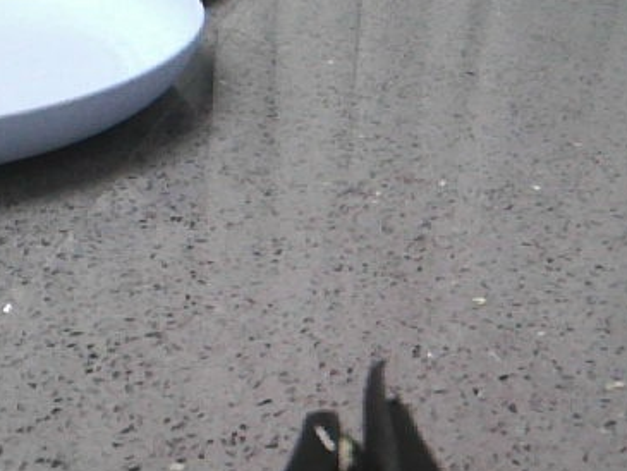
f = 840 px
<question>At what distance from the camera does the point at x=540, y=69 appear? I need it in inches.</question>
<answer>Approximately 16.1 in.</answer>
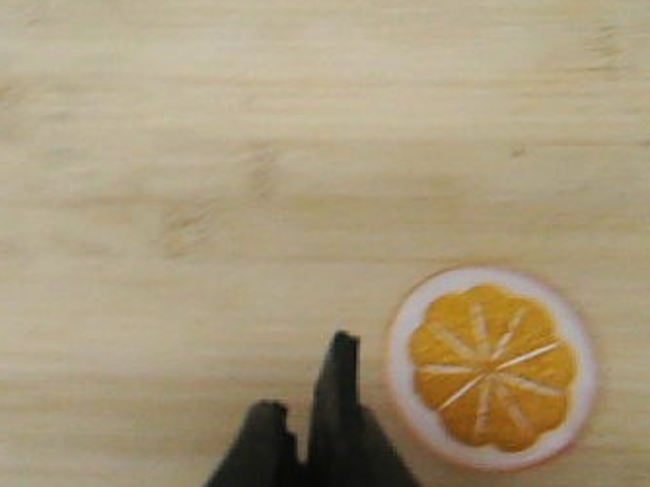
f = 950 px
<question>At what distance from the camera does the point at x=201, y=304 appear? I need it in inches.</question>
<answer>Approximately 11.1 in.</answer>
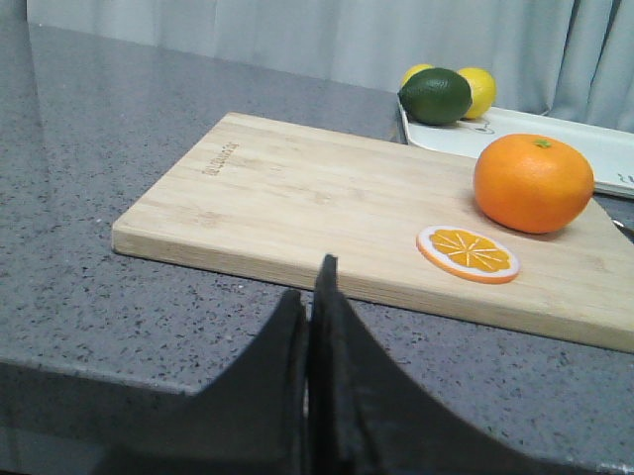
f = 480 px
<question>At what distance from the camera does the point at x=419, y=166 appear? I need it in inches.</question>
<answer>Approximately 16.5 in.</answer>
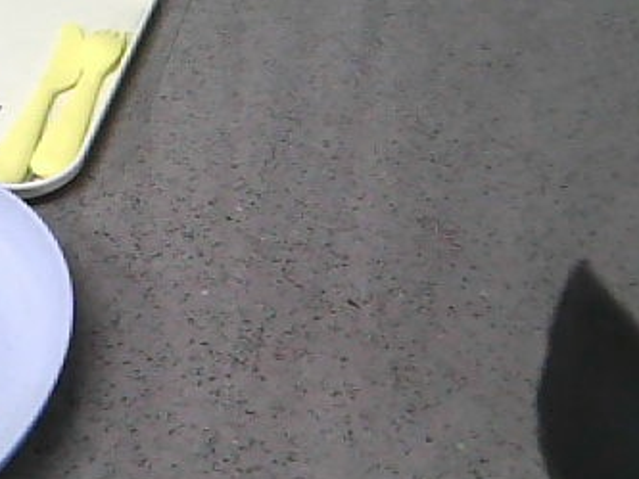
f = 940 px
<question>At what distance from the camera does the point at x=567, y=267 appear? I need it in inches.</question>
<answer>Approximately 18.7 in.</answer>
